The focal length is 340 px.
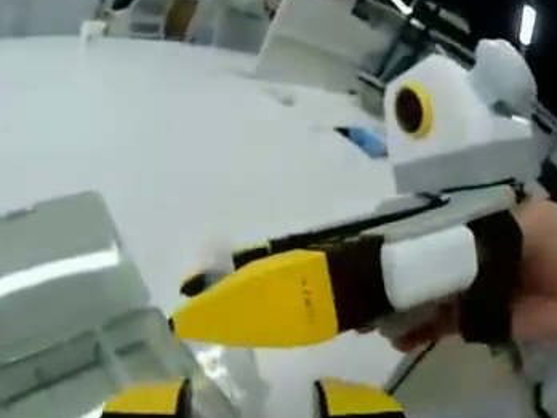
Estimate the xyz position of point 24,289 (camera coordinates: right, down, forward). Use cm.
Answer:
(-19.2, 5.8, 20.0)

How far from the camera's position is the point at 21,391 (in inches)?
6.80

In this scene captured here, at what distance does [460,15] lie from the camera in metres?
3.75

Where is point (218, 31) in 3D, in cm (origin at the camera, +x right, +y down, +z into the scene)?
(-23.9, -77.0, 131.0)

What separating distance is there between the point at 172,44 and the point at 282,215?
981 millimetres

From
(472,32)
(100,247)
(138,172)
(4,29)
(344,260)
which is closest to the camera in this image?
(344,260)

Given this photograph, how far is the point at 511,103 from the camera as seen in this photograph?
0.411ft

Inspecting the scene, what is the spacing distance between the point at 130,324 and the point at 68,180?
0.795 ft

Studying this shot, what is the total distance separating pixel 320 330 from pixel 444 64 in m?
0.13

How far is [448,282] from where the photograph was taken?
0.10 metres

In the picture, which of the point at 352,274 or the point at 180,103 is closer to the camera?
the point at 352,274

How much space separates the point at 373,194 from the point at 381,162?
26.2 cm

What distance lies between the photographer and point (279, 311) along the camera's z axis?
9.4cm

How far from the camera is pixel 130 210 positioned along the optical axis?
384 mm

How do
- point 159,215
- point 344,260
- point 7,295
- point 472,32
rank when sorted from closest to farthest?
point 344,260, point 7,295, point 159,215, point 472,32

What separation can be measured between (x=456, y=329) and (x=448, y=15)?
522.3 centimetres

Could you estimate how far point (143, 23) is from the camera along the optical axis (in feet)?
7.93

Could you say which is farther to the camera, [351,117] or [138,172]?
[351,117]

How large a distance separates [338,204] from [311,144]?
23.9 cm

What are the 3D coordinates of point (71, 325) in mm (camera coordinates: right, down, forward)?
(-154, 86, 210)

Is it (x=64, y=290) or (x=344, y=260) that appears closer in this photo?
(x=344, y=260)

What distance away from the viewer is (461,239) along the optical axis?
0.329 ft

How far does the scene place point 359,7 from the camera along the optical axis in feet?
15.15
